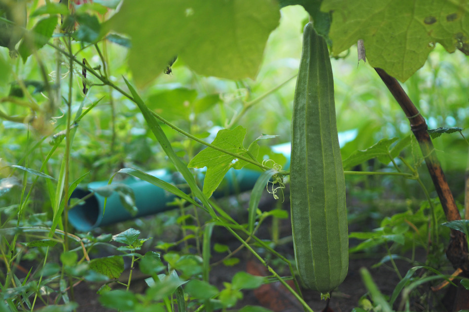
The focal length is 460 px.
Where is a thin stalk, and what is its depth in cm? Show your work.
Pixel: (154, 113)
Endpoints: (49, 45), (268, 169)
Apparent size = sqrt((268 - 49)**2 + (169 - 45)**2) = 252 px
Real size ~ 25.2 cm
Distance = focal length * real size / apparent size = 460 * 25.2 / 252 = 46.0 cm
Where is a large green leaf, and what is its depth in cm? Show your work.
Pixel: (221, 158)
Endpoints: (203, 192), (245, 129)
Apparent size = sqrt((245 - 203)**2 + (192 - 129)**2) = 76 px
Real size ~ 9.0 cm
Distance = focal length * real size / apparent size = 460 * 9.0 / 76 = 54.5 cm
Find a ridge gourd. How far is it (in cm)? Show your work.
Pixel: (317, 172)
Endpoints: (309, 22), (321, 296)
Apparent size = sqrt((321 - 309)**2 + (296 - 22)**2) = 274 px
Real size ~ 28.9 cm
Distance = focal length * real size / apparent size = 460 * 28.9 / 274 = 48.5 cm
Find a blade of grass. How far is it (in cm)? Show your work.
Pixel: (170, 149)
Endpoints: (124, 78), (215, 218)
Apparent size = sqrt((215 - 124)**2 + (218 - 78)**2) = 167 px
Real size ~ 17.0 cm
Distance = focal length * real size / apparent size = 460 * 17.0 / 167 = 46.8 cm
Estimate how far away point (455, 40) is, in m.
0.457
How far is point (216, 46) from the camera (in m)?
0.433
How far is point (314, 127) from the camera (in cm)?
47.7
